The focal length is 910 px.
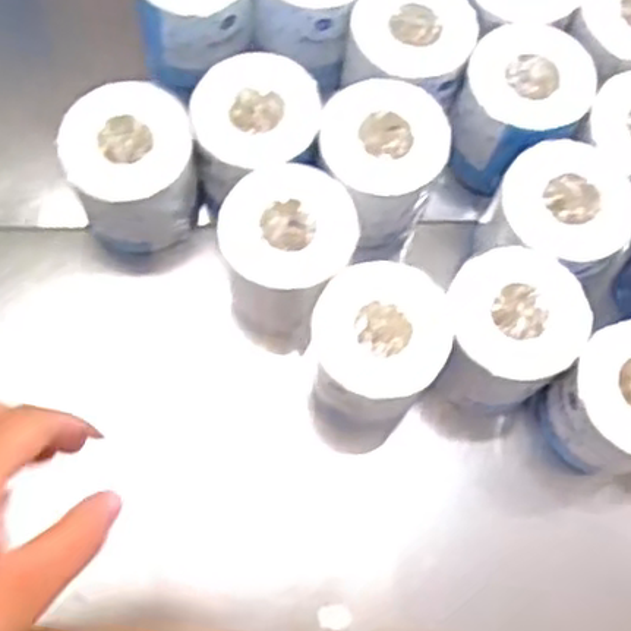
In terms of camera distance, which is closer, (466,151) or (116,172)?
(116,172)

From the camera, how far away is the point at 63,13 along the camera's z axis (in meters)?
1.019

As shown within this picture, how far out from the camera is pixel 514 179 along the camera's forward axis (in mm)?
700

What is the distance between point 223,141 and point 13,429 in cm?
39.1

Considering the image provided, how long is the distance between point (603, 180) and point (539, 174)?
0.048 metres

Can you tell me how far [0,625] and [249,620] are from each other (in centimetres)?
40.8

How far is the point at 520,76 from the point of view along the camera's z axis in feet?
2.389

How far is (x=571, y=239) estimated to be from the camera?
0.685 metres

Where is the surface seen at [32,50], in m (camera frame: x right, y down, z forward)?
(-0.319, -0.299, 1.016)

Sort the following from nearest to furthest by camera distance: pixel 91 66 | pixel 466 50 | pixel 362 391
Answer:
pixel 362 391 < pixel 466 50 < pixel 91 66

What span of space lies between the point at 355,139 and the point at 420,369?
18.6 centimetres

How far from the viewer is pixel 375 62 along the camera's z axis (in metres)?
0.721

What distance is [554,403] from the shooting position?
71.1cm

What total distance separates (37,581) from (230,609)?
0.401m

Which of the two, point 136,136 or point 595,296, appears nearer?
point 136,136

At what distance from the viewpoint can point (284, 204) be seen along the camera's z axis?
0.675 meters

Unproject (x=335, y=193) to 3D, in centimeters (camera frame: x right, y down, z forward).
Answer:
(1.5, -9.0, 68.2)

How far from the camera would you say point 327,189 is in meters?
0.683

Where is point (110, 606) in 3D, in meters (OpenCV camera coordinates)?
(-0.156, 0.222, 0.691)

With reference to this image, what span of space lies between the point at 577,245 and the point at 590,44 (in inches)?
7.36

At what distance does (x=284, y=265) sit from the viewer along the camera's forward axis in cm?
65.8

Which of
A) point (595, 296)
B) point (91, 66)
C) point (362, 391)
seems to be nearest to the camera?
point (362, 391)

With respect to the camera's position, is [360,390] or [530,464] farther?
[530,464]
